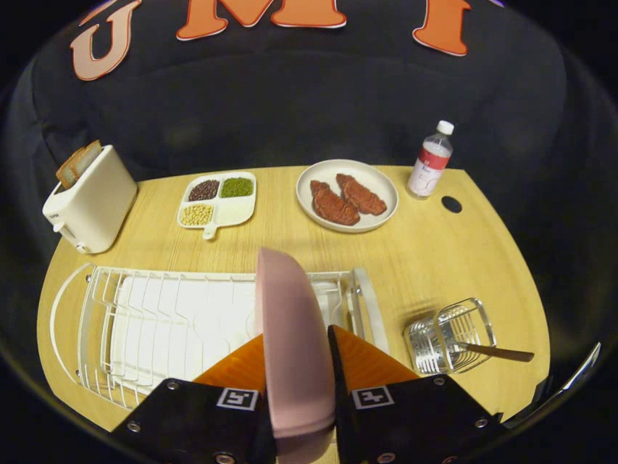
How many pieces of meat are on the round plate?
There are two pieces of meat on the plate.
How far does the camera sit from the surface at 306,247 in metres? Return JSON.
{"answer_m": 0.373}
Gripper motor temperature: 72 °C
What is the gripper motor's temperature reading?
The gripper motor temperature reads 72 °C.
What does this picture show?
A gripper holds a pinkish object above a wooden table set with a toaster, a dish rack, a plate of meat, a divided tray, a bottle and a utensil holder.
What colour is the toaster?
White
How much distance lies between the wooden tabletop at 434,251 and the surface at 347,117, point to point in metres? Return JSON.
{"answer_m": 0.366}
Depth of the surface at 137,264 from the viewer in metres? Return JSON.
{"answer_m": 0.334}
